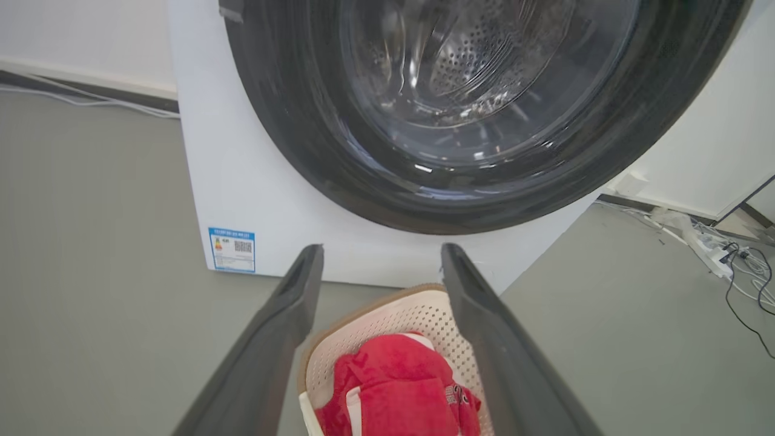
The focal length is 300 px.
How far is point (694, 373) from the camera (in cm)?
64.8
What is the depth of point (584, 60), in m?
0.32
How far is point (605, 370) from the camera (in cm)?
59.8
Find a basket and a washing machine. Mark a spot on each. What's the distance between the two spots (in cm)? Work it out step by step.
Basket: pixel (415, 310), depth ≈ 47.9 cm
Washing machine: pixel (407, 126), depth ≈ 36.7 cm
Difference in the image plane ≈ 26.9 cm
Depth difference = 47.9 - 36.7 = 11.2 cm
Total distance = √(difference in the image plane² + depth difference²) = √(26.9² + 11.2²) = 29.1 cm
